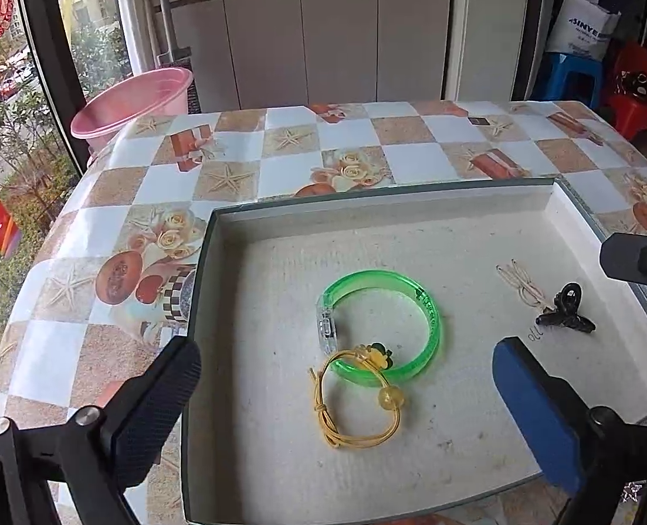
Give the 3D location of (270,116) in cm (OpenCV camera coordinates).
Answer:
(-7.1, -18.6, 43.5)

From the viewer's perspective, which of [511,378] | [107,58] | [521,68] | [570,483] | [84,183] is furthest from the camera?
[521,68]

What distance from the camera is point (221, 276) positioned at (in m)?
0.252

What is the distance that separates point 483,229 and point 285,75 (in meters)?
1.311

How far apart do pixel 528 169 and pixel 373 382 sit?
28.9 cm

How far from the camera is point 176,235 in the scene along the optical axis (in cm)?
28.7

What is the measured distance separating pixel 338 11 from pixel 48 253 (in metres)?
1.295

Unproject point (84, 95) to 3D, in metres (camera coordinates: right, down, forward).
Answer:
(-0.782, -0.516, 0.886)

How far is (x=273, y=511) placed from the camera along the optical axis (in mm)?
154

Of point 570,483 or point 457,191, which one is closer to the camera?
point 570,483

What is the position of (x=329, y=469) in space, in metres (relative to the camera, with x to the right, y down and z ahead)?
(0.002, 0.110, 0.169)

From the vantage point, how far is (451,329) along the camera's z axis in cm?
21.7

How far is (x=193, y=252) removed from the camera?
27.6cm

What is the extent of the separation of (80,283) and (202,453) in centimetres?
18.2

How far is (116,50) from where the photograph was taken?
43.61 inches

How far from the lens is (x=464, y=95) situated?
128.7 cm

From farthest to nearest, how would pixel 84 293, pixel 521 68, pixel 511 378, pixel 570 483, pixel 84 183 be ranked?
pixel 521 68 → pixel 84 183 → pixel 84 293 → pixel 511 378 → pixel 570 483

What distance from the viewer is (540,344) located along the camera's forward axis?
0.201 m

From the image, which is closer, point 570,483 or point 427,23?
point 570,483

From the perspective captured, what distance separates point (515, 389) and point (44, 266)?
0.358 metres

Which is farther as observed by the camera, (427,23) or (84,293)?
(427,23)

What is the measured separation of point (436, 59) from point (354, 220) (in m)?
1.360

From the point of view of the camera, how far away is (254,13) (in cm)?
110.1
